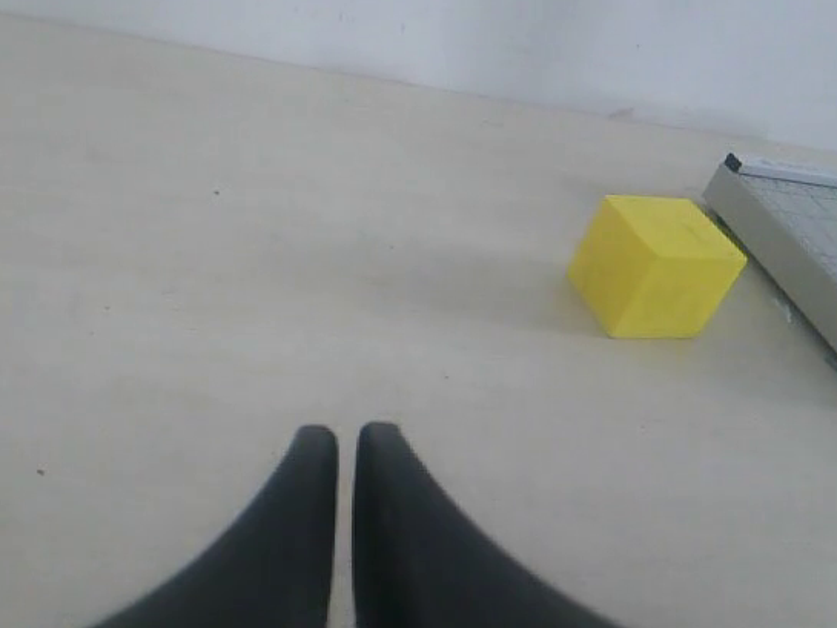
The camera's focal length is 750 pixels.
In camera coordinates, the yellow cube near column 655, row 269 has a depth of 16 in.
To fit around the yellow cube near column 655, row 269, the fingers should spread 3 in.
